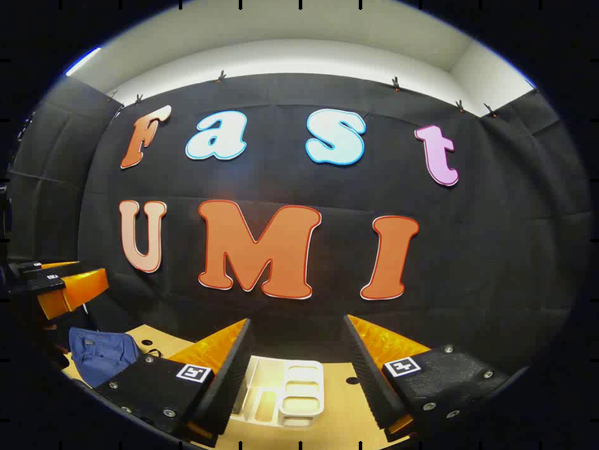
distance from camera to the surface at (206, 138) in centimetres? 57.8 centimeters or so.
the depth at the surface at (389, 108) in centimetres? Roughly 57.4 centimeters from the viewpoint.
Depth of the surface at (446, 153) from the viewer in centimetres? The camera is 54.7 centimeters from the surface at (446, 153).
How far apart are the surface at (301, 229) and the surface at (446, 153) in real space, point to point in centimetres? Somewhere around 62.7 centimeters.
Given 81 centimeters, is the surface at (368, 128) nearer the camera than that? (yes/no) Yes
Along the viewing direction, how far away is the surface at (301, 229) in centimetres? The surface at (301, 229) sits about 53.4 centimeters away.
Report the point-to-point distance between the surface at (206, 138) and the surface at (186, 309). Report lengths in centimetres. Around 69.5 centimeters.
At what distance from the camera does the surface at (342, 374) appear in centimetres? That's 51.6 centimeters.
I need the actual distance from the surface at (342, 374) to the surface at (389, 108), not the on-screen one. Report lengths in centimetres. They're about 111.7 centimeters apart.
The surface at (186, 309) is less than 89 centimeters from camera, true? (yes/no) Yes
